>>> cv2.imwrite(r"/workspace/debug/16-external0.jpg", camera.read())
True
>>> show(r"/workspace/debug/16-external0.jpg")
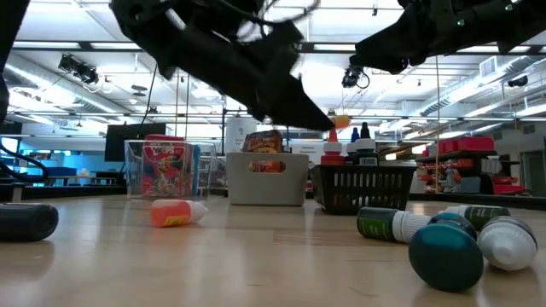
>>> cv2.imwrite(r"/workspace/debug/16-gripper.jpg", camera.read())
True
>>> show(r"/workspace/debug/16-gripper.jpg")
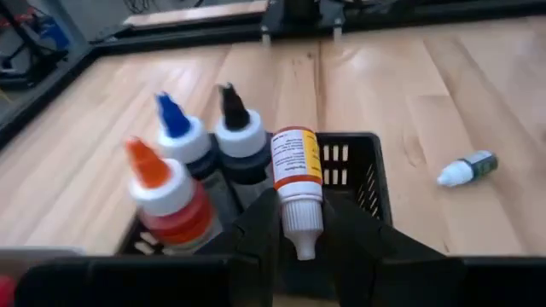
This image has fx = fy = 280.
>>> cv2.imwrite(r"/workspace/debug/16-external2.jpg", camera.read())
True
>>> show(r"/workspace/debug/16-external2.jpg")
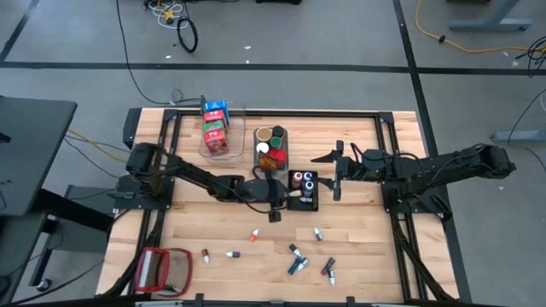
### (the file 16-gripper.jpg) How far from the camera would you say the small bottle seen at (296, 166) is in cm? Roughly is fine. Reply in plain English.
Somewhere near 10 cm.

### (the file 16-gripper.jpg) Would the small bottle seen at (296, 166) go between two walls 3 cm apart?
Yes.

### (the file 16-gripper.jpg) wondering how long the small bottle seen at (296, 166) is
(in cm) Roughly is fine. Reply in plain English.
5 cm, roughly.

